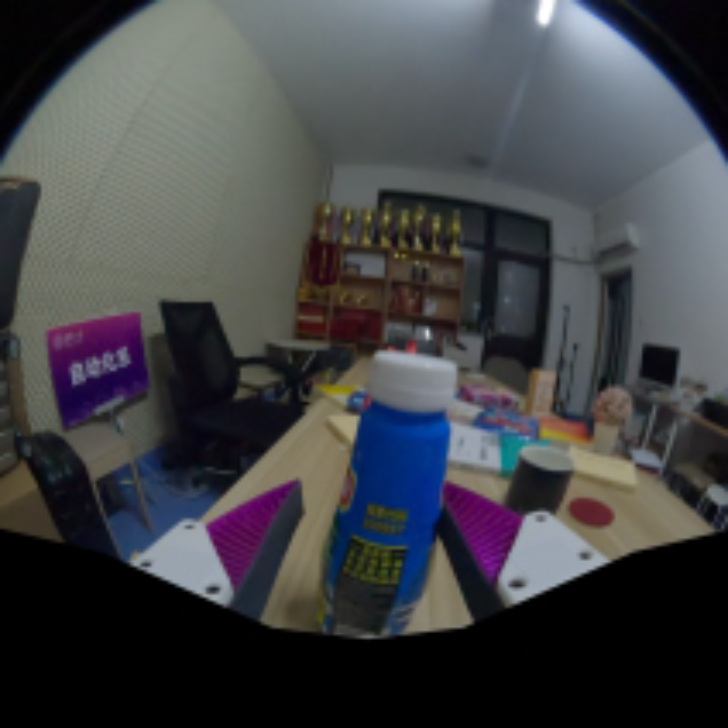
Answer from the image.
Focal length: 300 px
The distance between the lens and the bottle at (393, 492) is 98 mm.
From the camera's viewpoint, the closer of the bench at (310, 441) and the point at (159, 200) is the bench at (310, 441).
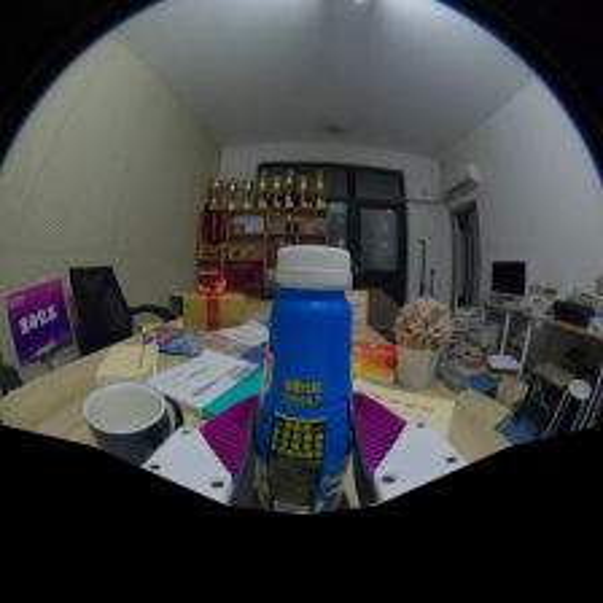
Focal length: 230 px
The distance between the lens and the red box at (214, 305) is 778 mm.
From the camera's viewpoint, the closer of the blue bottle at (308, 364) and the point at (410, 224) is the blue bottle at (308, 364).
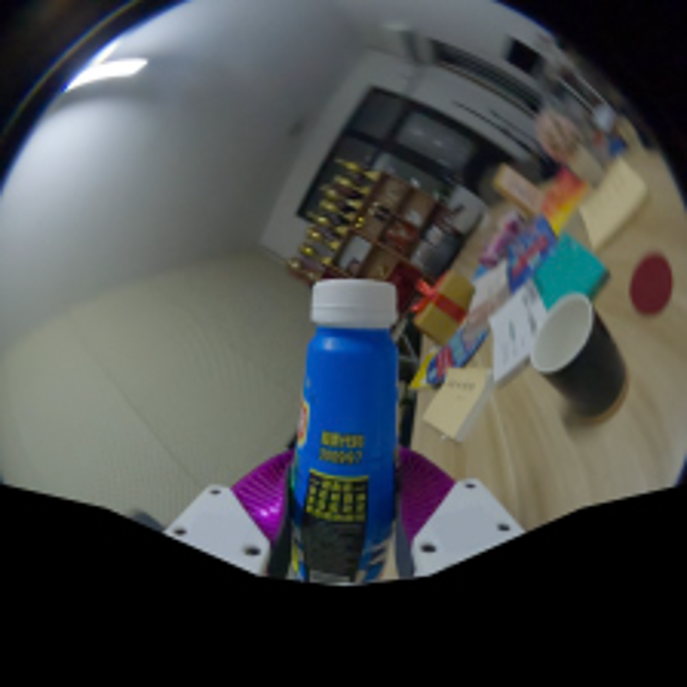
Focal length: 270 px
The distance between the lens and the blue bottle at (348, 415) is 90 mm.
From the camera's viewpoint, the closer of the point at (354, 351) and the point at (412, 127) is the point at (354, 351).
